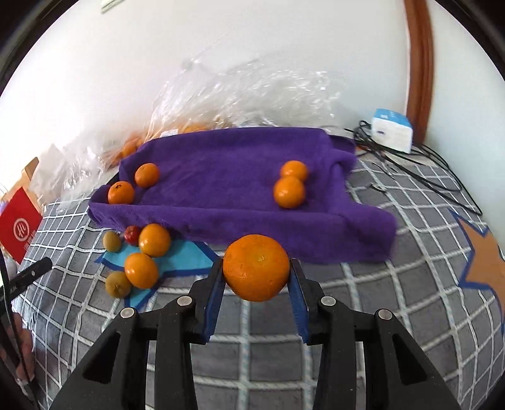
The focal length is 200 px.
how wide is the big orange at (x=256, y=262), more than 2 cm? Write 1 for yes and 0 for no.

1

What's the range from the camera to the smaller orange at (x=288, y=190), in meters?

0.19

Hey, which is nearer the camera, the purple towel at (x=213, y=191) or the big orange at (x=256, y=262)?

big orange

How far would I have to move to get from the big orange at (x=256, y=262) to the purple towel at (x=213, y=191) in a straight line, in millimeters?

159

